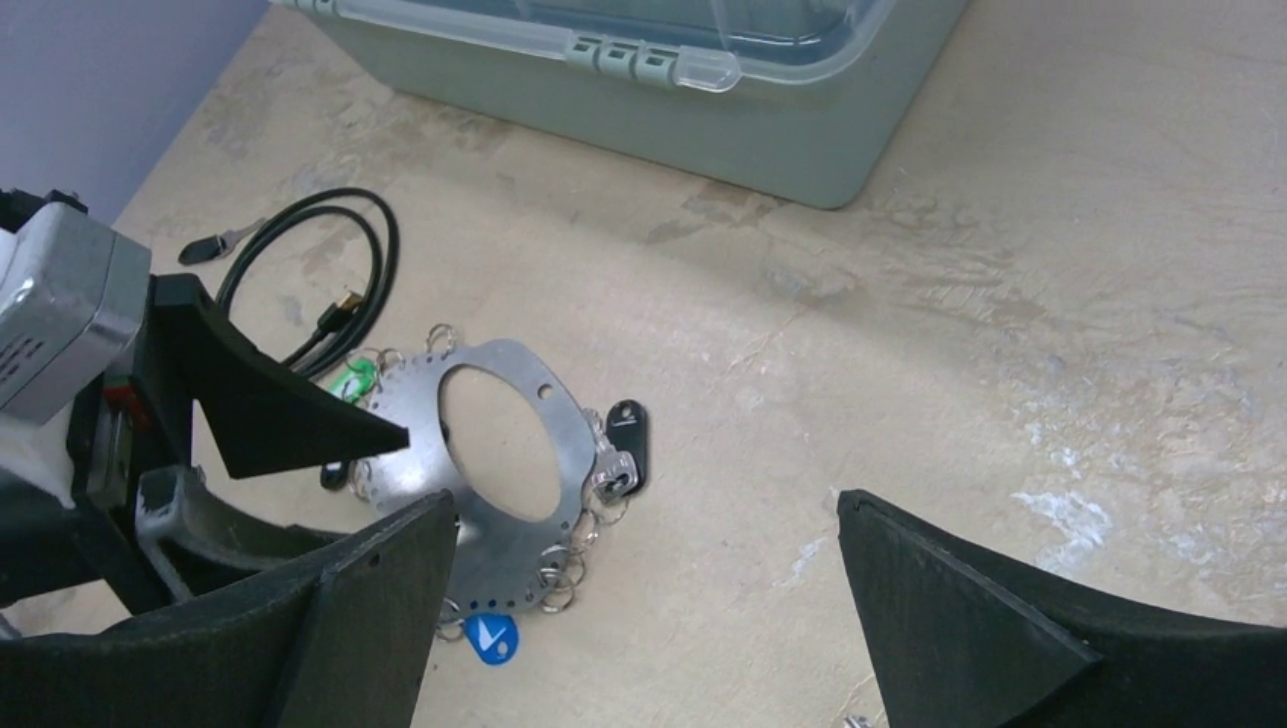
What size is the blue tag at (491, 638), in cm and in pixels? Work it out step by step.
Real span ~ 2.2 cm
Endpoints: (491, 615), (491, 665)
Span in the image = 665 - 615 = 50 px
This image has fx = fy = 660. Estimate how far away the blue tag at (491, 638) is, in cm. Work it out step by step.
Distance = focal length * real span / span in the image = 660 * 2.2 / 50 = 29.0 cm
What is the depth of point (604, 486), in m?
0.318
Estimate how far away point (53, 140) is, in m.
0.556
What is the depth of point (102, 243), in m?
0.167
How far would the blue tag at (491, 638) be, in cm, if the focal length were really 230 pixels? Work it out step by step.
Distance = focal length * real span / span in the image = 230 * 2.2 / 50 = 10.1 cm
